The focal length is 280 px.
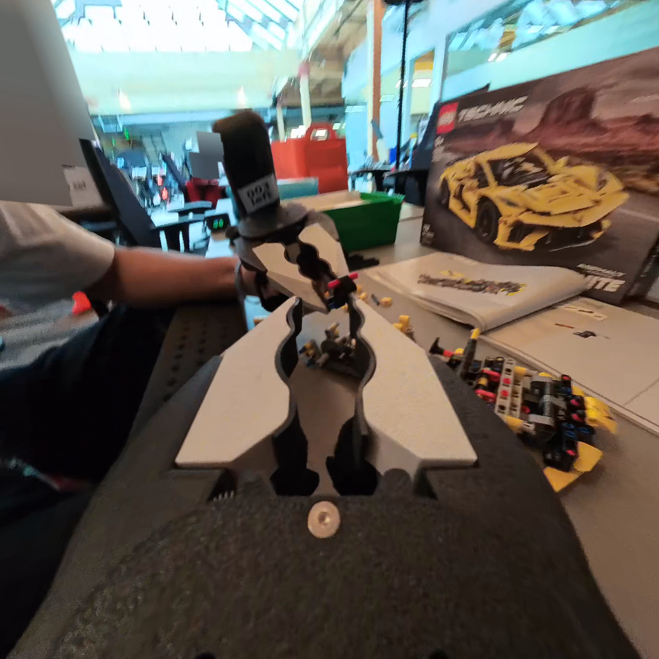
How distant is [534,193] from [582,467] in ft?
1.312

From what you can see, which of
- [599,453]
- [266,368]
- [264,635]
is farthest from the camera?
[599,453]

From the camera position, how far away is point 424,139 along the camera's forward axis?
1524mm

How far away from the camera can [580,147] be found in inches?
13.84

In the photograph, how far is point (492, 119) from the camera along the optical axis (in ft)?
1.441

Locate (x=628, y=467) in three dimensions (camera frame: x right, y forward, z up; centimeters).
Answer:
(20.2, 18.6, -9.3)

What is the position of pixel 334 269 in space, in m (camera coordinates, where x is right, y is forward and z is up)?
(0.004, 0.215, 0.047)

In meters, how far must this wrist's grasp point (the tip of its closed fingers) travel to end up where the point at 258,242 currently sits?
0.139

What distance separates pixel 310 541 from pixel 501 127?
1.925 feet

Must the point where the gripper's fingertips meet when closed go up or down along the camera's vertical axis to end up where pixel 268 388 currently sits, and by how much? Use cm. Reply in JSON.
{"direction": "down", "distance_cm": 3.3}

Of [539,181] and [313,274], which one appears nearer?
[313,274]

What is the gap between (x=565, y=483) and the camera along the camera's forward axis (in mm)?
175

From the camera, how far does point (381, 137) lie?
338.3 centimetres

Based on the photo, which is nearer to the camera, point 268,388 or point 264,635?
point 264,635

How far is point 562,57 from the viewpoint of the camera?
10.780 feet

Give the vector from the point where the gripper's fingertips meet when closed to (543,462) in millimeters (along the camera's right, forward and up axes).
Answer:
(149, 39, -107)

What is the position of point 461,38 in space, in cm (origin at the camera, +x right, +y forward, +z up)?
(215.6, 450.5, 473.4)

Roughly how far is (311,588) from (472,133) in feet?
2.048

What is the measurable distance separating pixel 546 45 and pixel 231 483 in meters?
5.552

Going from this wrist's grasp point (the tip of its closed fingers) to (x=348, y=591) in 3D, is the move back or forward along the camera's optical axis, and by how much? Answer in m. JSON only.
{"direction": "back", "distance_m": 0.111}

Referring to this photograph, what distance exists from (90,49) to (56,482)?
6.626 meters

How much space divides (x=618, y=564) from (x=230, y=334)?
1.161 ft

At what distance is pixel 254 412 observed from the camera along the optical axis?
75 mm

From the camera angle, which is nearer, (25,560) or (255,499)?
(255,499)

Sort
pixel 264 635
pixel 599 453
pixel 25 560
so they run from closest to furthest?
pixel 264 635 < pixel 599 453 < pixel 25 560

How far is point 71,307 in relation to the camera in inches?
85.35

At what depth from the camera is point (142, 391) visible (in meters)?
0.423
